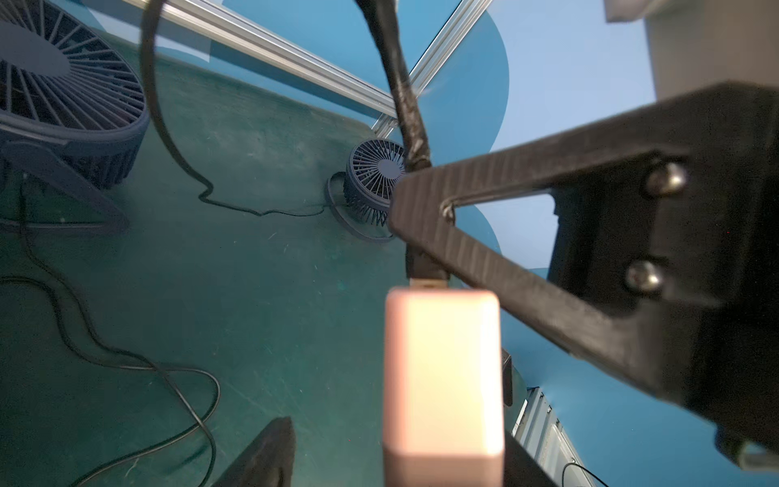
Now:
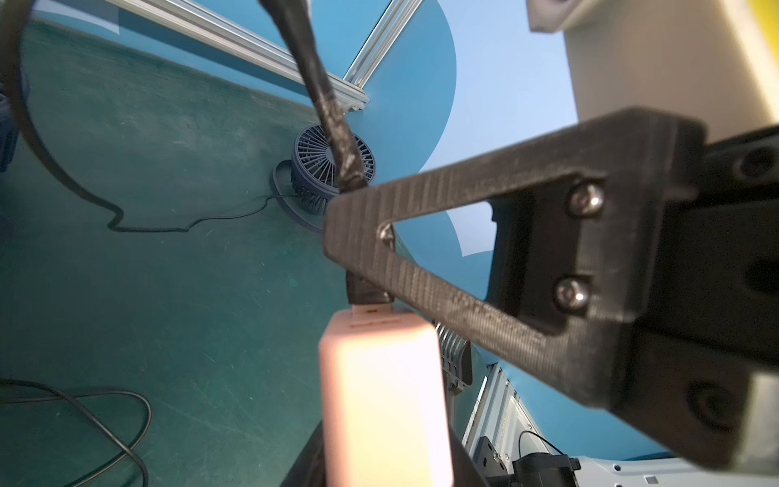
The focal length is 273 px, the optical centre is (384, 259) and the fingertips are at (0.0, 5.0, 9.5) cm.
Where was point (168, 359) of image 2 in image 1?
[235, 346]
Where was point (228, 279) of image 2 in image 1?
[285, 279]
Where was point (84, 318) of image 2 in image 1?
[174, 303]
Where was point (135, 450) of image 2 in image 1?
[206, 424]
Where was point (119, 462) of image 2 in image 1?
[193, 432]
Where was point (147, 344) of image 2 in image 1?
[219, 331]
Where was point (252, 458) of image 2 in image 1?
[299, 447]
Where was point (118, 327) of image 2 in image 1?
[198, 313]
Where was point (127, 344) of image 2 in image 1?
[204, 329]
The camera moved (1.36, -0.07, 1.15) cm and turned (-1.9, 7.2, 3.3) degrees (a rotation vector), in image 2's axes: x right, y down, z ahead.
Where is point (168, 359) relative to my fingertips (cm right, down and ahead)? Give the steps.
Match in image 1: (235, 346)
Lens distortion: small
With the camera's turn undone = (235, 346) rotated by (1.9, -7.2, -3.3) degrees = (195, 353)
Parallax in x = 195 - 168 = 27 px
Pixels from centre = 195 - 384 = -189 px
Depth = (focal length * move right - pixels from centre * move ahead) / parallax = (273 * 1.36 - (-189) * 1.15) / 27 = (371.28 - (-217.35)) / 27 = 588.63 / 27 = 21.8 cm
Right of the camera ~ -17.3 cm
Down from the camera ~ 7.4 cm
Offset = (right, down, depth) - fingertips = (-17.3, 7.4, 21.8) - (0.0, 5.0, 9.5) = (-17.3, 2.4, 12.3) cm
Between the fingers? no
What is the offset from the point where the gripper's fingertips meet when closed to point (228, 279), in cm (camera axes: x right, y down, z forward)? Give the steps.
Match in image 1: (285, 279)
Lens distortion: small
With the camera's turn undone = (285, 279) rotated by (1.9, -7.2, -3.3) degrees = (246, 278)
Parallax in x = 246 - 228 = 18 px
Pixels from centre = 246 - 384 = -138 px
Depth = (focal length * move right - pixels from centre * move ahead) / parallax = (273 * 1.36 - (-138) * 1.15) / 18 = (371.28 - (-158.7)) / 18 = 529.98 / 18 = 29.4 cm
Right of the camera ~ -16.9 cm
Down from the camera ~ 2.0 cm
Offset = (right, down, depth) - fingertips = (-16.9, 2.0, 29.4) - (0.0, 5.0, 9.5) = (-16.9, -3.0, 19.9) cm
Between the fingers? no
